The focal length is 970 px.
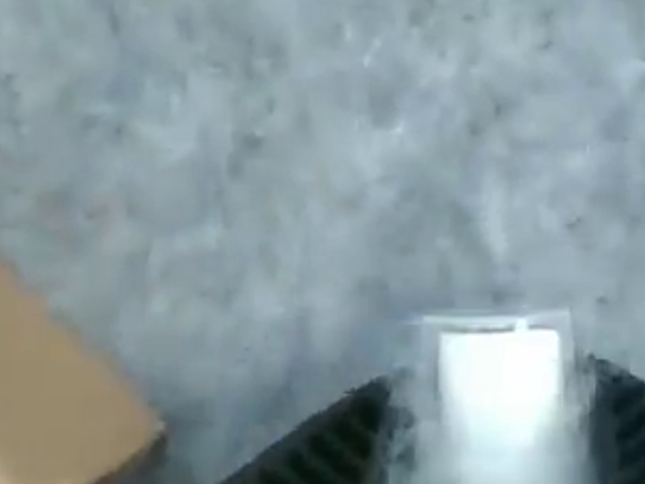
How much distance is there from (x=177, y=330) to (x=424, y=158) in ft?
0.123

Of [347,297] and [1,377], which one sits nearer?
[1,377]

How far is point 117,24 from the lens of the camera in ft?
0.409

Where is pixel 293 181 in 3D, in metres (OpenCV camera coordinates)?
(-0.004, -0.007, 0.123)

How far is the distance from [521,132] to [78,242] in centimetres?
5.7

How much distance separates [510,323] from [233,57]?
0.048 meters

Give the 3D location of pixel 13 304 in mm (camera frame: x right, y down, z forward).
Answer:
(-35, 7, 118)

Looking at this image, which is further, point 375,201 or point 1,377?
point 375,201

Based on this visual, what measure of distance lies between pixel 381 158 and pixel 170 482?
48 mm

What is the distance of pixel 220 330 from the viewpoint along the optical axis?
0.407ft

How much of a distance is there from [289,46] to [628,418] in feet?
0.201

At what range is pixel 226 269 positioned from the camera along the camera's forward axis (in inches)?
4.87

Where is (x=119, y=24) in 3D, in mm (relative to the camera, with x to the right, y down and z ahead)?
(-25, -27, 124)

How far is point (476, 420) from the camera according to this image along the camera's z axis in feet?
0.371

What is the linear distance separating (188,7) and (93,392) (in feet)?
0.157

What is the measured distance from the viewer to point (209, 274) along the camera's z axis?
124 millimetres

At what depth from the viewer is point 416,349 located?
0.121m

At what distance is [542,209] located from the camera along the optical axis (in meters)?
0.119

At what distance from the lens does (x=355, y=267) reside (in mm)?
122

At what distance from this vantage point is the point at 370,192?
0.399 ft
